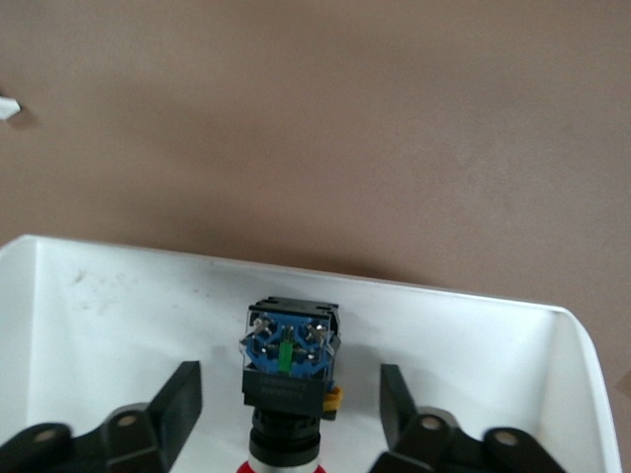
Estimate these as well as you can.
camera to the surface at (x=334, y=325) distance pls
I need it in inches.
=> about 7.0 inches
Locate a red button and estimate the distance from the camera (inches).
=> (x=288, y=350), 6.5 inches
